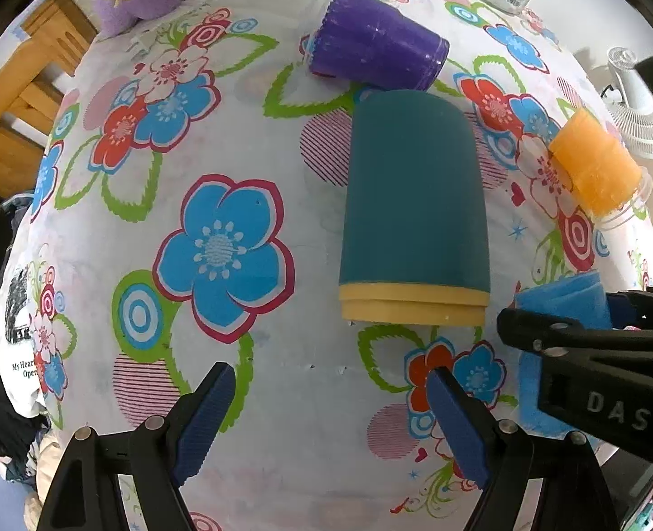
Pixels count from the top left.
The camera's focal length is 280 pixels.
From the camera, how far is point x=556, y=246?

approximately 15.3 cm

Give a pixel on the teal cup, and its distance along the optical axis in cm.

x=411, y=200, 9.7 cm

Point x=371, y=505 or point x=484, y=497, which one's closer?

point x=484, y=497

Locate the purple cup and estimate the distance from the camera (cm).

x=376, y=56, 12.3 cm

